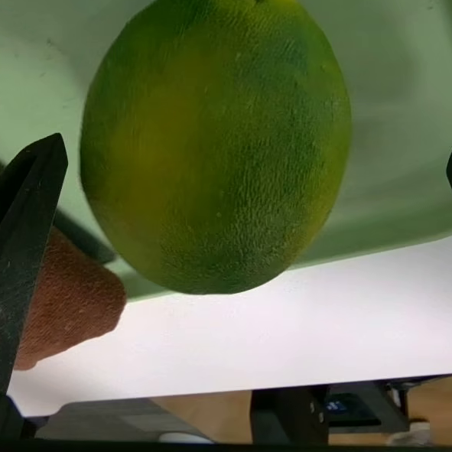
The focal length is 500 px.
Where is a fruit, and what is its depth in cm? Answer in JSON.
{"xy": [218, 129], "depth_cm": 8.9}
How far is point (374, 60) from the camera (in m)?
0.136
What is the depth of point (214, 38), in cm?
8.8
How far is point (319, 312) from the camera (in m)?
0.239
